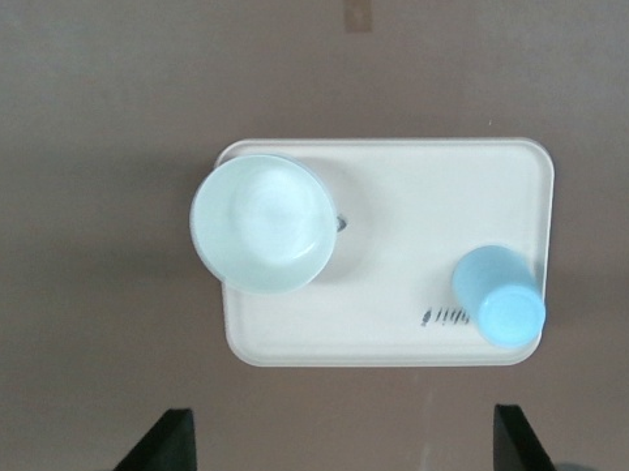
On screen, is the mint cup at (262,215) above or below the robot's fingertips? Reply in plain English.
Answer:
In the picture, the mint cup at (262,215) is above the robot's fingertips.
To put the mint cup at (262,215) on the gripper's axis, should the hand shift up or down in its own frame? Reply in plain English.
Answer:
Move up.
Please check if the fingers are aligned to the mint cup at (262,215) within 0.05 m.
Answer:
No
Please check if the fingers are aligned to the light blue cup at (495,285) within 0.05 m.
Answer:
No
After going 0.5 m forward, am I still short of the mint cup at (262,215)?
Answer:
No
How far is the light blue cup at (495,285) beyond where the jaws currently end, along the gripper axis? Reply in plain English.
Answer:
That'd be 0.248 m.
